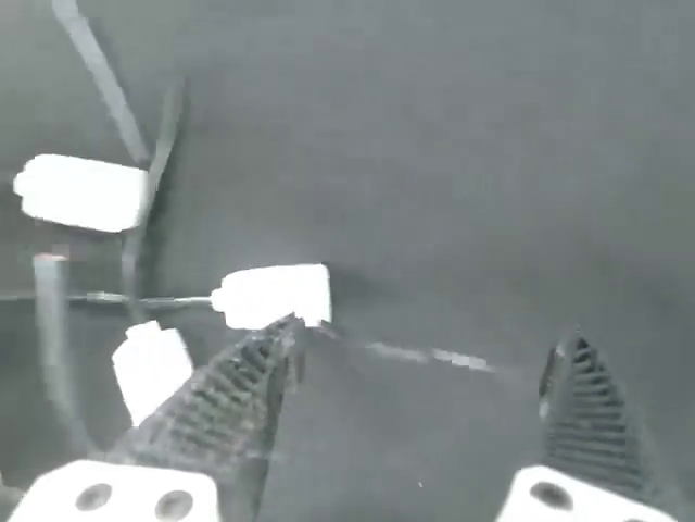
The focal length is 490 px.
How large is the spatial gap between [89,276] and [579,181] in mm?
271

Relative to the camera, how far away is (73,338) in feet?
0.882

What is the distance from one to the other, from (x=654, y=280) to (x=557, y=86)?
0.122 m

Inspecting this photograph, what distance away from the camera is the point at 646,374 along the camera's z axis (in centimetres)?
28.6

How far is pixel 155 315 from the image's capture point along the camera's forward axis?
0.268 m

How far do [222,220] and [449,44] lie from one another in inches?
5.96

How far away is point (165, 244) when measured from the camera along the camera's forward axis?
10.38 inches

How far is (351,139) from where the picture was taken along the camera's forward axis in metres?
0.261

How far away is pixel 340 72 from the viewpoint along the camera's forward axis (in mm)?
256

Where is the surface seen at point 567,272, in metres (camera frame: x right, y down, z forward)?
(0.118, 0.006, 0.275)

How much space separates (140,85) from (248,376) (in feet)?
0.675

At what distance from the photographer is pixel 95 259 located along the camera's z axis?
10.37 inches

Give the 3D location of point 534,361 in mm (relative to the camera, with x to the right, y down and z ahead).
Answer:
(102, 57, 282)

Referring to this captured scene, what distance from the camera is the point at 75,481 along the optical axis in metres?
0.074

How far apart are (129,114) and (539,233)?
22.7 centimetres

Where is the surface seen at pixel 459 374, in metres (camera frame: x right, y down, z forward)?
(0.059, 0.065, 0.281)

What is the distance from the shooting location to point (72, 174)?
0.841ft
